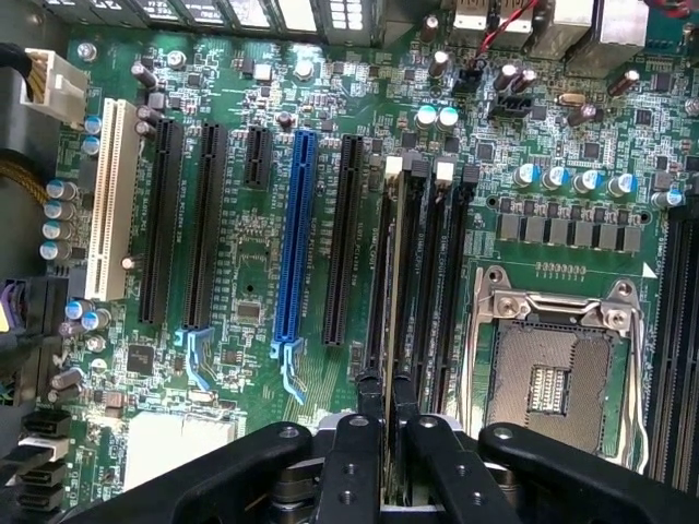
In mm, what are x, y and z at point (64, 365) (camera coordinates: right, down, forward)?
(-130, 45, 195)

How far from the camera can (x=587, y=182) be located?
7.03 inches

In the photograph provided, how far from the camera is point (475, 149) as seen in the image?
0.616ft

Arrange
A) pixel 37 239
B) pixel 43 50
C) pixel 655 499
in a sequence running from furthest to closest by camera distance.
pixel 37 239
pixel 43 50
pixel 655 499

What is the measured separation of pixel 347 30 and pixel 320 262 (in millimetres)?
99

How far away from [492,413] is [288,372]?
0.294 ft

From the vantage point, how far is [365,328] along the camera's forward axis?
0.624 feet

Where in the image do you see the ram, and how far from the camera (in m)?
(389, 274), 0.187 m

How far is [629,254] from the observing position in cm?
18.5

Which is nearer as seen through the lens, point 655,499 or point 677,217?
point 655,499

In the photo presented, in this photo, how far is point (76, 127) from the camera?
7.58 inches

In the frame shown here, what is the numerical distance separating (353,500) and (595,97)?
19.2 cm

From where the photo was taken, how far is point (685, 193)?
0.602 feet

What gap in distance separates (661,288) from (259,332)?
0.580 feet

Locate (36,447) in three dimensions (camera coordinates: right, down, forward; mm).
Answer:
(-138, 80, 187)

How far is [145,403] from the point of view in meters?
0.195

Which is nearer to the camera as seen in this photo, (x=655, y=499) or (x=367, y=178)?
(x=655, y=499)

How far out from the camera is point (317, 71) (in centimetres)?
19.1

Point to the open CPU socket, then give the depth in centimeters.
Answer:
(553, 377), 18.5 centimeters
